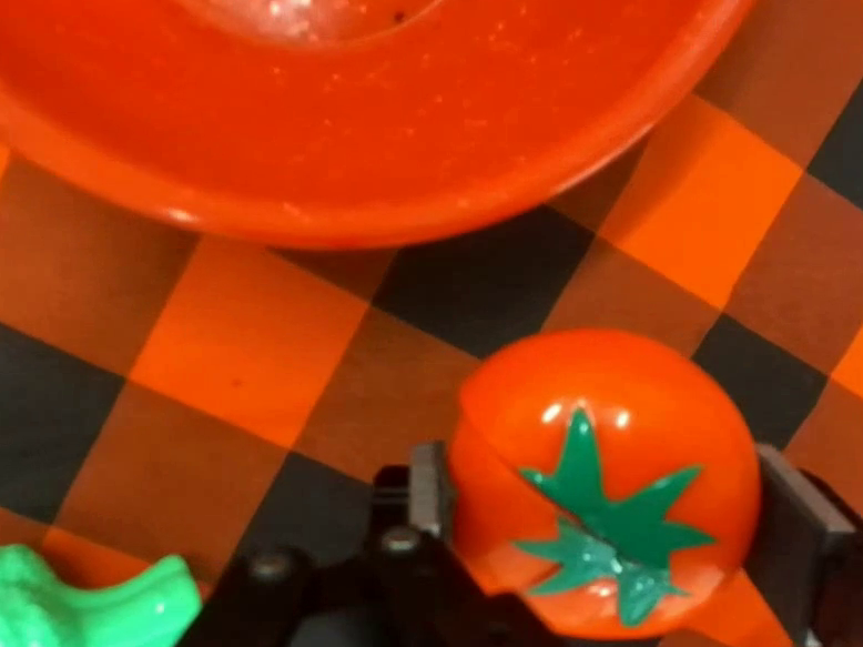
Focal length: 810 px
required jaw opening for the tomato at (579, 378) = 6 centimetres
